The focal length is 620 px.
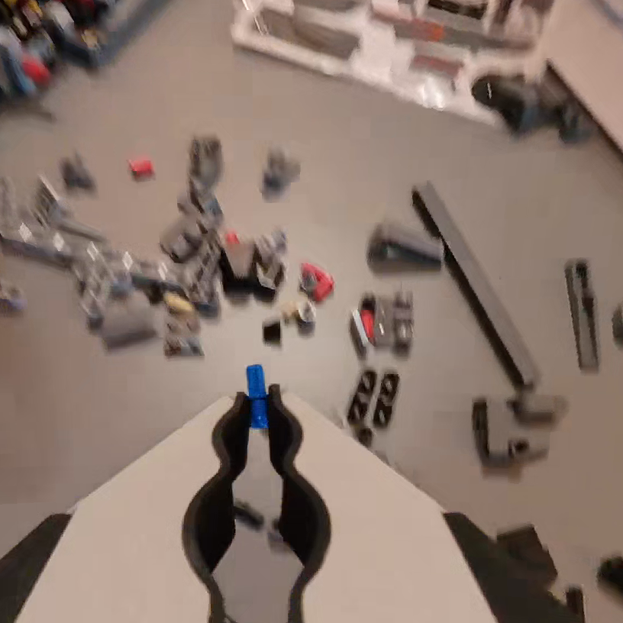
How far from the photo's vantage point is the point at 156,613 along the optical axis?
6.9cm

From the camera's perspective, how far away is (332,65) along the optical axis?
1.126 feet

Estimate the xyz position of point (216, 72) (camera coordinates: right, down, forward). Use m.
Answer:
(-0.050, -0.112, 0.339)

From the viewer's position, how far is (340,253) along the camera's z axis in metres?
0.285

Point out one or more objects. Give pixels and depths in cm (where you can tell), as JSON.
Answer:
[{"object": "long dark grey beam", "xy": [473, 285], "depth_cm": 27.1}, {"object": "short blue plastic pin", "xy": [255, 395]}]

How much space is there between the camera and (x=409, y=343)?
0.258m

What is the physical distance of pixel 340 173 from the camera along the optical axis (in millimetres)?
310

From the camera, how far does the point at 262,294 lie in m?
0.268

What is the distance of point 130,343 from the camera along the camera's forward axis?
0.833 ft

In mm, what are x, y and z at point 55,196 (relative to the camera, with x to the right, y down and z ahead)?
(-111, -46, 273)

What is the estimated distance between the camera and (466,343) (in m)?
0.265
